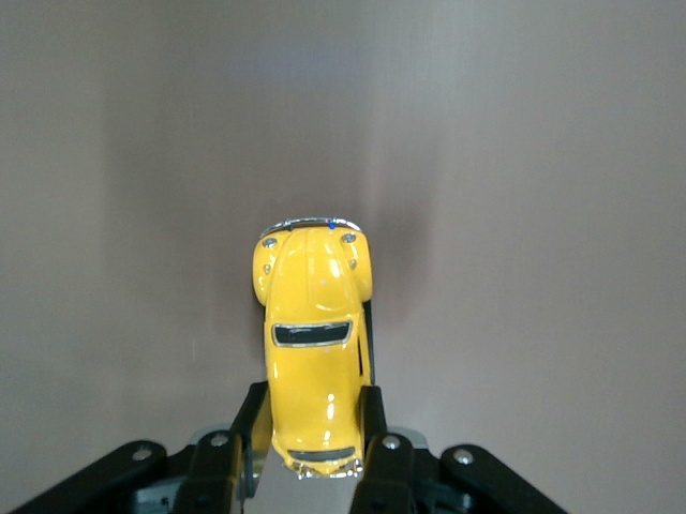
- breadth of the yellow beetle car @ (313, 341): 38 mm
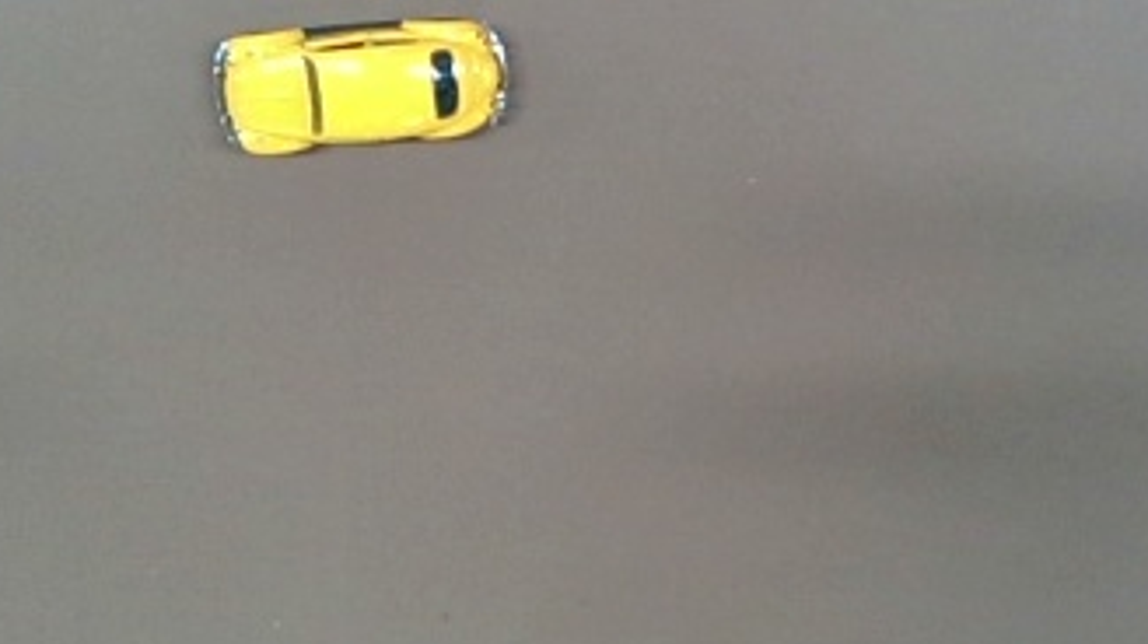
- breadth of the car @ (358, 89): 44 mm
